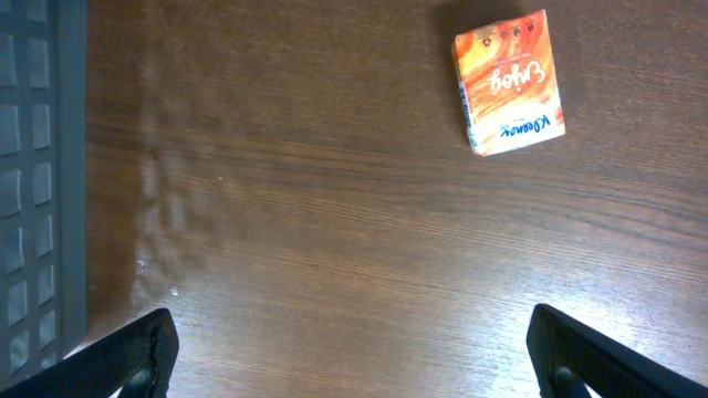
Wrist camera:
Question: What is the true 3D distance from the spot at pixel (468, 153) to the spot at pixel (269, 227) (meters)?
Answer: 0.158 m

Question: What is the true 3D distance from the spot at pixel (304, 50) to the spot at pixel (500, 39) (meters)?
Answer: 0.125 m

Question: What is the true 3D distance from the spot at pixel (105, 286) to the spot at pixel (489, 263) (meters)?
Answer: 0.317 m

